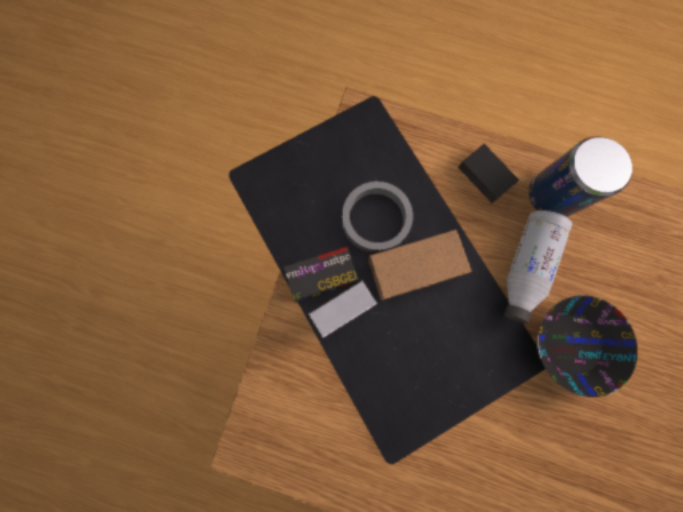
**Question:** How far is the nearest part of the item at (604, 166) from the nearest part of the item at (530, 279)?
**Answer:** 0.013 metres.

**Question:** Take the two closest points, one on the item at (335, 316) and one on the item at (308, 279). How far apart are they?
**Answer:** 0.010 metres.

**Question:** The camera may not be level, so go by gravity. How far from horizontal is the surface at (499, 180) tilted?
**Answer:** 0°.

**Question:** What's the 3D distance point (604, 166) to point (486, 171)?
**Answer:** 0.139 metres.

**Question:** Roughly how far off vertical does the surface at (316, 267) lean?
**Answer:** 90°.

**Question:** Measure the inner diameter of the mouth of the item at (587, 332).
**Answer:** 0.122 metres.

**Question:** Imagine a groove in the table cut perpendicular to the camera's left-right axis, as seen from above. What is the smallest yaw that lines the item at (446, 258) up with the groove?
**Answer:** 70°.

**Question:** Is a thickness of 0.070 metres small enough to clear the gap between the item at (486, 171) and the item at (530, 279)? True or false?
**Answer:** False.

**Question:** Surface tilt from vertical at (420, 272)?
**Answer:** 90°.

